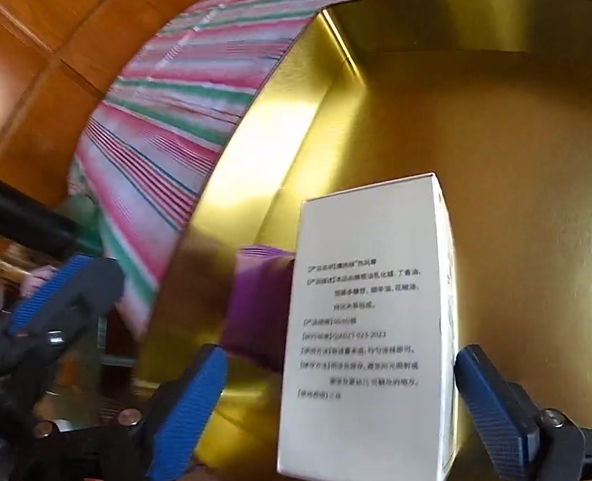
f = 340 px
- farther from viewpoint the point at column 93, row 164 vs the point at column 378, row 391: point at column 93, row 164
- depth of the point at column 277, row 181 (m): 0.205
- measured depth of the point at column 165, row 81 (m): 0.417
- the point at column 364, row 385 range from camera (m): 0.085
